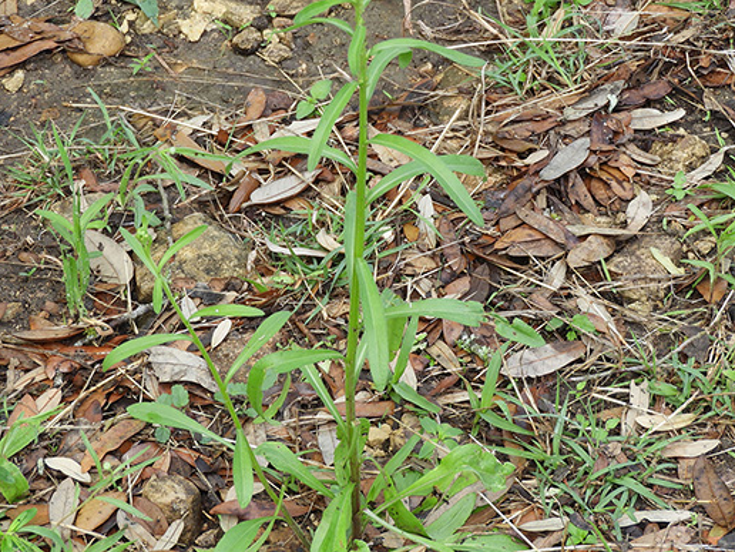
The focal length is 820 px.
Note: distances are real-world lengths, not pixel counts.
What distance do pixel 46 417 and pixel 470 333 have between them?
1460mm

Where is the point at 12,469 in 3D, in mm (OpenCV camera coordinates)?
(-1088, 593, 2518)

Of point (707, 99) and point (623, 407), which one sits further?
point (707, 99)

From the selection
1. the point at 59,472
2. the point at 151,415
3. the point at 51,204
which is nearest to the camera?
the point at 151,415

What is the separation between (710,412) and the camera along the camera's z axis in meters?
2.70

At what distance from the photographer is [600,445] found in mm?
2674

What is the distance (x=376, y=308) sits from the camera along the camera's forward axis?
1.84m

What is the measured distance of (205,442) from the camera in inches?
105

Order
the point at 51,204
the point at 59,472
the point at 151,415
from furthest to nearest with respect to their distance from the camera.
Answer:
the point at 51,204
the point at 59,472
the point at 151,415

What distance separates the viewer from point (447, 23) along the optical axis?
146 inches

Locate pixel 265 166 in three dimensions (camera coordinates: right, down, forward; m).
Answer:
(-0.41, -0.44, 3.30)

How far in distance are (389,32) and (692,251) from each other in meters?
1.61

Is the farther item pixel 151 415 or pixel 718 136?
pixel 718 136

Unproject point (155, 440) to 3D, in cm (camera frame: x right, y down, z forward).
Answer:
(-69, 53, 267)

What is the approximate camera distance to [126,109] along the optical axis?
3402mm

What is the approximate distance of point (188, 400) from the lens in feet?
9.01

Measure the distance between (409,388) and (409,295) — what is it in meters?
0.40

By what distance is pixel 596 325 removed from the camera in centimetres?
289

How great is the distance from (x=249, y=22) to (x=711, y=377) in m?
2.40

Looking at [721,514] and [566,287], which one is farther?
[566,287]

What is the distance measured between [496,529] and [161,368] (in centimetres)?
122

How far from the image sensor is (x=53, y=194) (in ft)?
10.4

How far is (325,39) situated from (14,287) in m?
1.70
